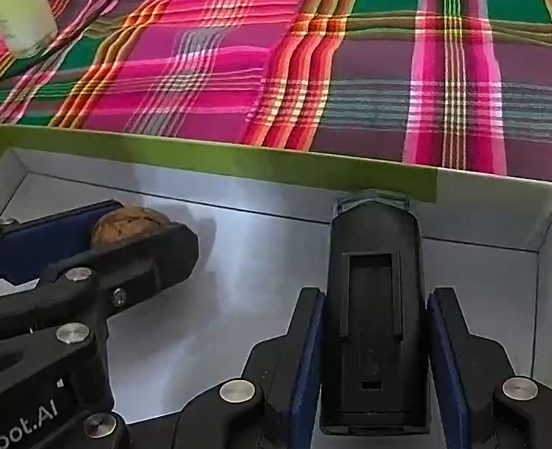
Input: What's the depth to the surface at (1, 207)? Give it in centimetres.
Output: Approximately 20.2 centimetres.
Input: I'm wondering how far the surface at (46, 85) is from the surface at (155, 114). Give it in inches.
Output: Close to 4.4 inches.
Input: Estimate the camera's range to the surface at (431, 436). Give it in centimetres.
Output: 11.0 centimetres, roughly.
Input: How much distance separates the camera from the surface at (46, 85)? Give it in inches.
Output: Close to 10.5 inches.
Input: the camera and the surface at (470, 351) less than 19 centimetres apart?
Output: Yep
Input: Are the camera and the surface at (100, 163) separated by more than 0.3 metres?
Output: Nope
